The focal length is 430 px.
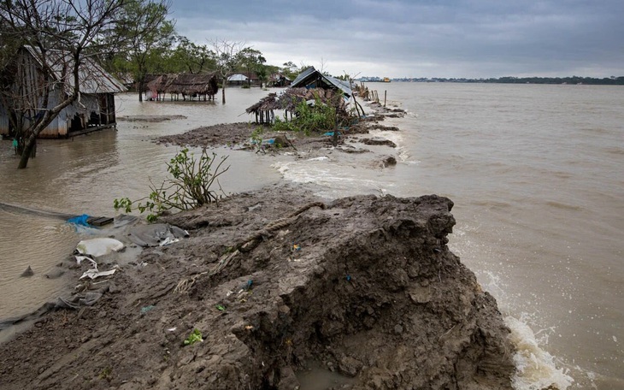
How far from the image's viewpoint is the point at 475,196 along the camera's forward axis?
905 cm

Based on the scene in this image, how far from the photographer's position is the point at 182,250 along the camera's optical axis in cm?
527

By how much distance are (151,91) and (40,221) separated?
33332 mm

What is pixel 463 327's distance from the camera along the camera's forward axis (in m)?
3.43

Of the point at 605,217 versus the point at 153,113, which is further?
the point at 153,113

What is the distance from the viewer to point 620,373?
12.0ft

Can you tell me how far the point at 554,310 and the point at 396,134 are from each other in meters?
14.7

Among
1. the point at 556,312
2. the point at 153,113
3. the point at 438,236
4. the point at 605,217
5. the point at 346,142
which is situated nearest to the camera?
the point at 438,236

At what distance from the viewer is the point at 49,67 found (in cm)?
973

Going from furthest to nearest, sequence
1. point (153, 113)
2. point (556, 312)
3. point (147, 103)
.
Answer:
point (147, 103) → point (153, 113) → point (556, 312)

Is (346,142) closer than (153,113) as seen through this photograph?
Yes

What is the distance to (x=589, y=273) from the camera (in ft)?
18.1

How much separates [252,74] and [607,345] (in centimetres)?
7182

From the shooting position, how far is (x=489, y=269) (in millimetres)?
5492

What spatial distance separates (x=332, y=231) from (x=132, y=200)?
5.42 metres

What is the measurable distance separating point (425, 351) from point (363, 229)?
1110mm

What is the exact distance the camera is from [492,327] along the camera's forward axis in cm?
358

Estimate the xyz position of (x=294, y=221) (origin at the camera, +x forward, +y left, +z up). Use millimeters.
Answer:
(4539, 186, -286)

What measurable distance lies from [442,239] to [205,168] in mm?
4565

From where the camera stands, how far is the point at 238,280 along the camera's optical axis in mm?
3551

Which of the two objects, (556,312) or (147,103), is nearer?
(556,312)

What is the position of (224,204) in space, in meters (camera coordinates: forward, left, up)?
(7.07, 1.45, -0.16)

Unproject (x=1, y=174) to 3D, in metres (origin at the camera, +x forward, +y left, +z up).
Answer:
(9.70, 7.07, 0.46)
